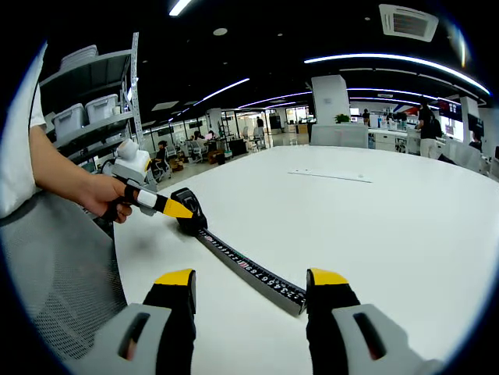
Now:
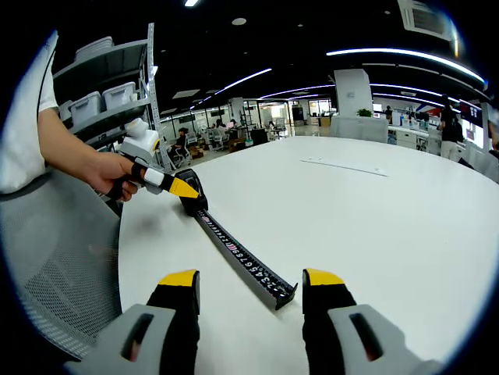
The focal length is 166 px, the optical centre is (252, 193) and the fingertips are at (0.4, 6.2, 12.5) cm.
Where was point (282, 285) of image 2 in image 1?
[300, 292]
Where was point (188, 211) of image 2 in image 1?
[187, 231]
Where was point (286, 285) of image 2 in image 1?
[303, 291]
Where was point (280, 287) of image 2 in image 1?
[299, 294]
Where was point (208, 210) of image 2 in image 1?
[208, 229]
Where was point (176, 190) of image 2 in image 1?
[170, 211]
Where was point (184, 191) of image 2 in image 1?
[178, 212]
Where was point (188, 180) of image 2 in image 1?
[187, 200]
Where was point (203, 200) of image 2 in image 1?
[202, 219]
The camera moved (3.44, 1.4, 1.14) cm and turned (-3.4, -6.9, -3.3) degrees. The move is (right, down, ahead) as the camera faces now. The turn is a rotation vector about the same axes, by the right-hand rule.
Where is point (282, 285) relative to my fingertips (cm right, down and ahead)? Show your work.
Match in image 1: (300, 292)
Lens distortion: too large to triangulate
Estimated depth ≈ 13.6 cm
Right of the camera ≈ 2.8 cm
Down from the camera ≈ 8.6 cm
Offset = (right, down, depth) − fingertips = (2.8, 8.6, 13.6) − (0.4, 6.2, 12.5) = (2.4, 2.4, 1.1) cm
Between the fingers? no
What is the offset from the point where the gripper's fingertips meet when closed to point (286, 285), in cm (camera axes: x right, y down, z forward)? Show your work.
Match in image 1: (303, 291)
Lens distortion: too large to triangulate
Estimated depth ≈ 13.5 cm
Right of the camera ≈ 3.2 cm
Down from the camera ≈ 8.6 cm
Offset = (right, down, depth) − fingertips = (3.2, 8.6, 13.5) − (0.4, 6.2, 12.5) = (2.8, 2.4, 1.0) cm
Between the fingers? no
